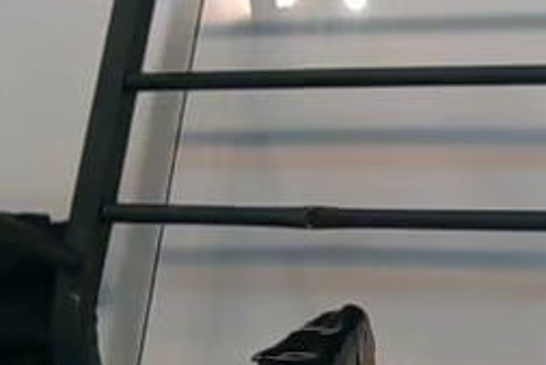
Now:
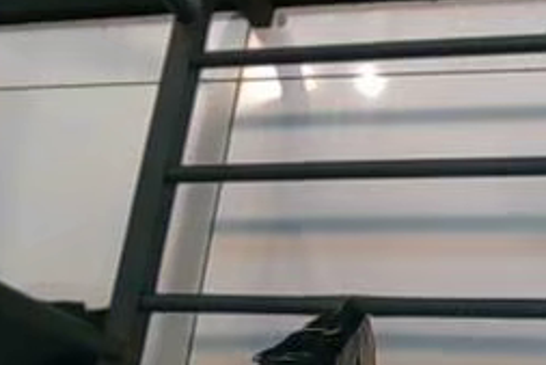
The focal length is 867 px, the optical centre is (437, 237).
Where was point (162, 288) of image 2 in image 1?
[124, 198]
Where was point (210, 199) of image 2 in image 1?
[174, 109]
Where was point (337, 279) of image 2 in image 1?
[307, 190]
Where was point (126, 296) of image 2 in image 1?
[86, 207]
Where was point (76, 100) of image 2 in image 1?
[35, 6]
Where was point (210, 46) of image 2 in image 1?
out of view
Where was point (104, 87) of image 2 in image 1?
out of view
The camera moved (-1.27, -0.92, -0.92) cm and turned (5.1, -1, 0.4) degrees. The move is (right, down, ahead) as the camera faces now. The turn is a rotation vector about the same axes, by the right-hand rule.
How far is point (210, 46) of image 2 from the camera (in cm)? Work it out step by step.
Same point in image 1: out of view, so can't triangulate
Estimated depth ≈ 88.3 cm
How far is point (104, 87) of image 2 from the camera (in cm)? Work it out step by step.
Same point in image 1: out of view, so can't triangulate
Estimated depth ≈ 88.9 cm
